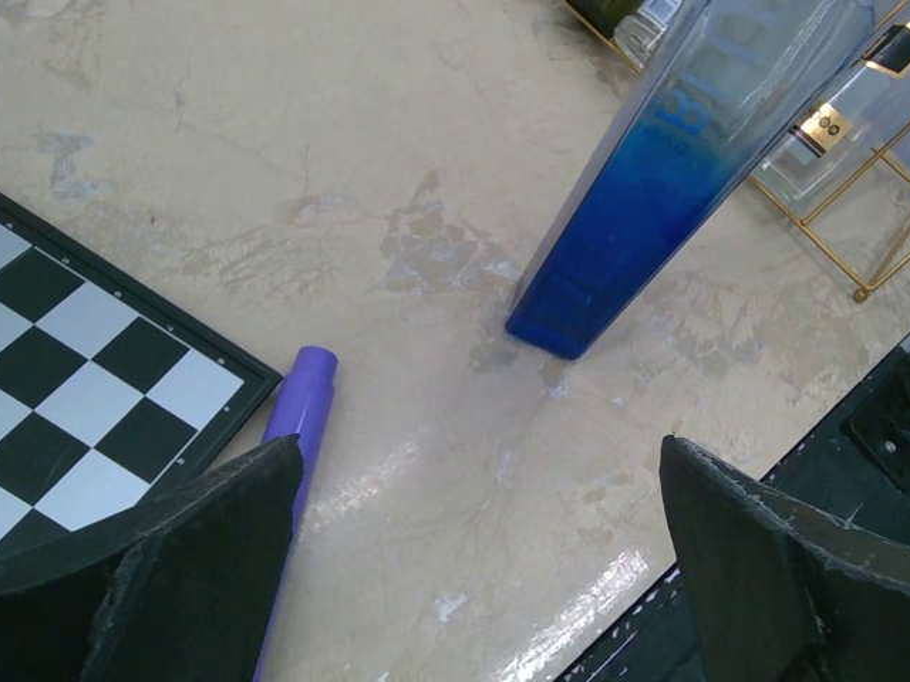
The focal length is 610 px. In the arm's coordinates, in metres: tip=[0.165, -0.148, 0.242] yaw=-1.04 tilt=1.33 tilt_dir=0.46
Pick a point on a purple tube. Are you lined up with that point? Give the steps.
Purple tube: at (304, 397)
Going straight down, the gripper lands at: (379, 570)
Gap right in the picture ≈ -0.054 m
Gap up in the picture ≈ 0.087 m
Picture right, in the arm's axes = (cos(yaw), sin(yaw)) = (cos(-1.04), sin(-1.04)) = (0.506, -0.862)
Picture up, in the arm's axes = (-sin(yaw), cos(yaw)) = (0.862, 0.506)
Move = gap right × picture right + gap up × picture up = -0.054 × (0.506, -0.862) + 0.087 × (0.862, 0.506) = (0.048, 0.091) m
New position = tip + move = (0.165, -0.148) + (0.048, 0.091) = (0.213, -0.057) m
Length of the move = √(0.048² + 0.091²) = 0.103 m
Lined up (within 0.02 m)? 0.103 ≥ 0.02, so no
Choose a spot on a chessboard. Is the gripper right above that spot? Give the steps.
Chessboard: at (78, 397)
Going straight down, the gripper lands at: (379, 570)
Gap right in the picture ≈ -0.167 m
Gap up in the picture ≈ 0.076 m
Picture right, in the arm's axes = (cos(yaw), sin(yaw)) = (cos(-1.04), sin(-1.04)) = (0.506, -0.862)
Picture up, in the arm's axes = (-sin(yaw), cos(yaw)) = (0.862, 0.506)
Move = gap right × picture right + gap up × picture up = -0.167 × (0.506, -0.862) + 0.076 × (0.862, 0.506) = (-0.019, 0.182) m
New position = tip + move = (0.165, -0.148) + (-0.019, 0.182) = (0.146, 0.034) m
Length of the move = √((-0.019)² + 0.182²) = 0.183 m
Lined up (within 0.02 m)? 0.183 ≥ 0.02, so no
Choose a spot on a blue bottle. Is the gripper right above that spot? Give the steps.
Blue bottle: at (744, 64)
Going straight down, the gripper lands at: (379, 570)
Gap right in the picture ≈ 0.101 m
Gap up in the picture ≈ 0.164 m
Picture right, in the arm's axes = (cos(yaw), sin(yaw)) = (cos(-1.04), sin(-1.04)) = (0.506, -0.862)
Picture up, in the arm's axes = (-sin(yaw), cos(yaw)) = (0.862, 0.506)
Move = gap right × picture right + gap up × picture up = 0.101 × (0.506, -0.862) + 0.164 × (0.862, 0.506) = (0.192, -0.004) m
New position = tip + move = (0.165, -0.148) + (0.192, -0.004) = (0.357, -0.152) m
Length of the move = √(0.192² + (-0.004)²) = 0.192 m
Lined up (within 0.02 m)? 0.192 ≥ 0.02, so no
